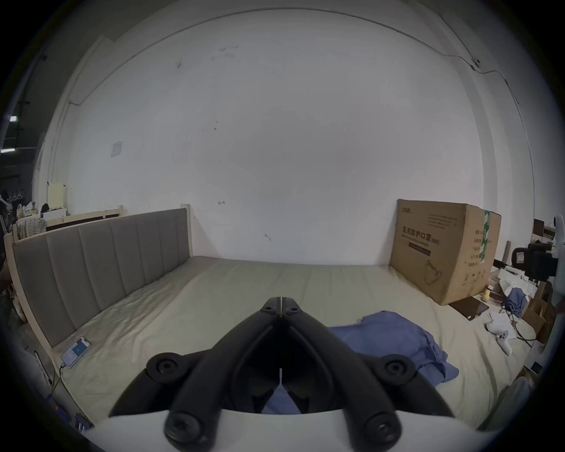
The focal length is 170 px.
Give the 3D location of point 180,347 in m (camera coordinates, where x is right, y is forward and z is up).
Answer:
(-0.300, 0.346, -0.355)

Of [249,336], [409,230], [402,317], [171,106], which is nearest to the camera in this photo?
[249,336]

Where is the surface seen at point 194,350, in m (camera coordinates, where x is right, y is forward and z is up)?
(-0.252, 0.350, -0.357)

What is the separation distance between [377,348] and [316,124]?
1234 mm

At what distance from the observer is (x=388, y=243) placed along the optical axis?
1088 millimetres

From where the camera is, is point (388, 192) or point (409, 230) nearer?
point (409, 230)

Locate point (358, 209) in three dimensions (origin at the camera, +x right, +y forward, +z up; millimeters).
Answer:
(515, 1062, 121)

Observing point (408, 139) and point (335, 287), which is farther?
point (408, 139)

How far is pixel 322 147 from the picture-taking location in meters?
1.007

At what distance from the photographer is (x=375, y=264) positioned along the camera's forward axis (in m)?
1.115

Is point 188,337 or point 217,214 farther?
point 217,214

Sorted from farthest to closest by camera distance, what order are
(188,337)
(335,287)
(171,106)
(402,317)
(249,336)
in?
(171,106), (335,287), (402,317), (188,337), (249,336)

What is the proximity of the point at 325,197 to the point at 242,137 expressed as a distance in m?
0.694

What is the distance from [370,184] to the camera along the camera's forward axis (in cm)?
102.8

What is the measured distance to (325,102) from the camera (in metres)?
0.947

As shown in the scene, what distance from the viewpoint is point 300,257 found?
1131 millimetres

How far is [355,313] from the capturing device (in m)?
0.565

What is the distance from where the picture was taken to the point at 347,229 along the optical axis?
1088 millimetres

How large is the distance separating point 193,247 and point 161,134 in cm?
100.6

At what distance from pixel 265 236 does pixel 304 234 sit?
26.1 cm

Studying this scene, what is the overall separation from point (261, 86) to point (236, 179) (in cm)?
74.6

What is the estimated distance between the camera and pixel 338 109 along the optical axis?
95.1 centimetres

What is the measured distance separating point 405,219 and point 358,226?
34.5 centimetres
